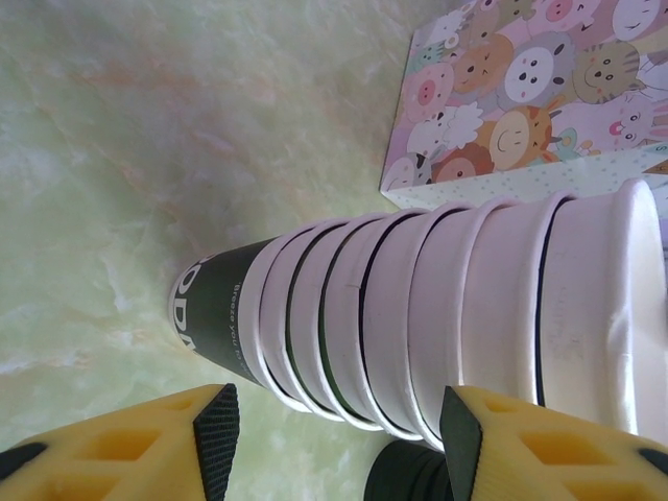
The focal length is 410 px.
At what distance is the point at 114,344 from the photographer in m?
0.225

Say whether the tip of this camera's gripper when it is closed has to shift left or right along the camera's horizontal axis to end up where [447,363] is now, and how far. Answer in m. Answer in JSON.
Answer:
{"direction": "right", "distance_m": 0.028}

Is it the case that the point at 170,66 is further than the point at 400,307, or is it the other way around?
the point at 170,66

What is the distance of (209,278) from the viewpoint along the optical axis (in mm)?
208

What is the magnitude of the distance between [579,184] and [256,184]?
24.4 centimetres

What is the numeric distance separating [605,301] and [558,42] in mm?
322

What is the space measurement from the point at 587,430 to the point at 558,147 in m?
0.280

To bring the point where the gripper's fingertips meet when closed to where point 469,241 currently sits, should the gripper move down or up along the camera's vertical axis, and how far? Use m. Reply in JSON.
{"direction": "up", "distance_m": 0.032}

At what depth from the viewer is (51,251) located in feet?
0.676

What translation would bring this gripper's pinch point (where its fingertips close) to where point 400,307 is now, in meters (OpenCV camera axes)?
(0.018, -0.013, 0.023)

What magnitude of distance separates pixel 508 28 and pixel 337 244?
1.093 ft

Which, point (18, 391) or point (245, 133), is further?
point (245, 133)

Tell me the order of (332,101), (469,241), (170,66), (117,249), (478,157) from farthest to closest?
(332,101), (478,157), (170,66), (117,249), (469,241)

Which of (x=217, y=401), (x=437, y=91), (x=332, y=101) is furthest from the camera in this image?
(x=437, y=91)

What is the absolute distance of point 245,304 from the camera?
6.68 inches

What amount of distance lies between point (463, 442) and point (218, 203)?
23.5cm

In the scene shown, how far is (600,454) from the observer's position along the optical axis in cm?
6.1

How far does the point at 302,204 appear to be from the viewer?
0.331 meters

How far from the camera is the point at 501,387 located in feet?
0.323

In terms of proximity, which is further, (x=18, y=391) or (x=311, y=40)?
(x=311, y=40)

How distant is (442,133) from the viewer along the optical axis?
0.378m

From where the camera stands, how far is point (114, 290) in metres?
0.226

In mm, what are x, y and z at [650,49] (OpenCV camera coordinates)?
(214, -135, 275)

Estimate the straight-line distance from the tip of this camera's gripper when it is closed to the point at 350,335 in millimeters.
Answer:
34

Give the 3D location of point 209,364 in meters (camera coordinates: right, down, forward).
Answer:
(-0.081, 0.074, 0.266)

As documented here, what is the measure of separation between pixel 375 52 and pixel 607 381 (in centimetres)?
40.1

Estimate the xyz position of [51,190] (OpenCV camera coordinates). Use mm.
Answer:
(-144, -30, 207)
